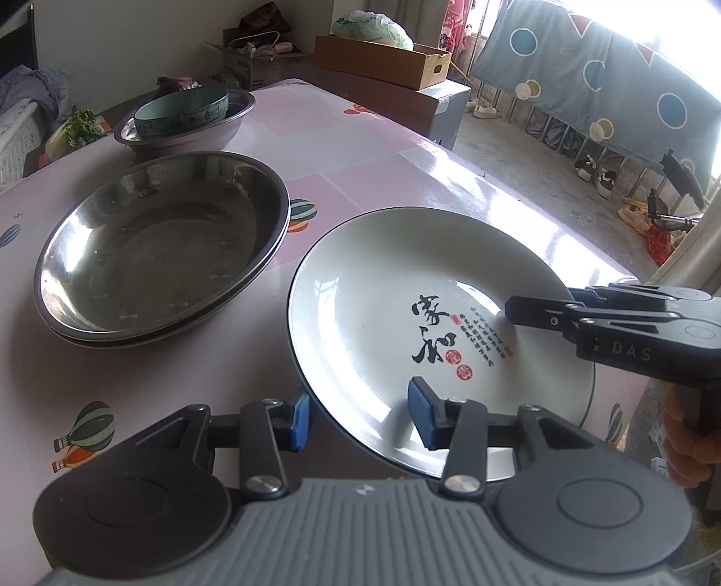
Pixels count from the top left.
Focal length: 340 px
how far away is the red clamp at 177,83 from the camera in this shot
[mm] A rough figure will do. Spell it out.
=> can't see any red clamp
